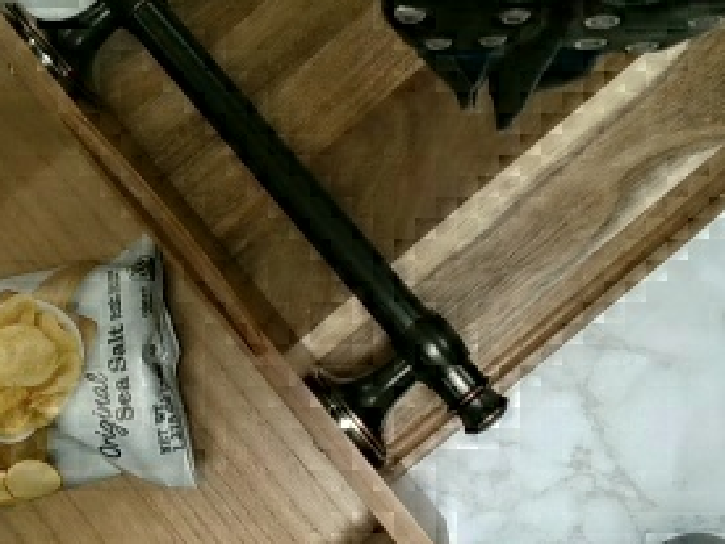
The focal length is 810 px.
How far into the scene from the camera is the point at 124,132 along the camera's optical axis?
1.403 feet

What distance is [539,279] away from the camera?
0.438 m

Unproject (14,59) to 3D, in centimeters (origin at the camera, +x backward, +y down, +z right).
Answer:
(-34.7, -9.3, -15.1)

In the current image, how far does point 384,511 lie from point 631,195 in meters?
0.220

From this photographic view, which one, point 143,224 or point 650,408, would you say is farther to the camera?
point 650,408

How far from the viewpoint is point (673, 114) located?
44.0 cm

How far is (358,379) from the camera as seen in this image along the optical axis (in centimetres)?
36.7

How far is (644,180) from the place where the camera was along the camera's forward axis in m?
0.439

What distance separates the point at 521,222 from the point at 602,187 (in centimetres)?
4.7

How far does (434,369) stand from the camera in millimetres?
365

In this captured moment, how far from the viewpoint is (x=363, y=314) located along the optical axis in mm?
438

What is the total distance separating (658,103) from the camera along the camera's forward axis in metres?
0.441

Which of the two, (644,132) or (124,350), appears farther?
(644,132)

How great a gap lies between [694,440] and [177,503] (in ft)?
0.893

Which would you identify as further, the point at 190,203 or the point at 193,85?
the point at 190,203

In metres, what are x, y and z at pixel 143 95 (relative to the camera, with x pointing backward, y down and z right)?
(-0.450, -0.099, -0.123)

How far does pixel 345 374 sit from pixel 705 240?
206mm

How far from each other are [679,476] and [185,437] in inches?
10.09

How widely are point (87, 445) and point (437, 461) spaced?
0.595 ft

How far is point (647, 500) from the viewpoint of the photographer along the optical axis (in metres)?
0.435

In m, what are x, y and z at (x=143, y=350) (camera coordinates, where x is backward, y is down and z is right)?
(-0.383, 0.037, -0.104)
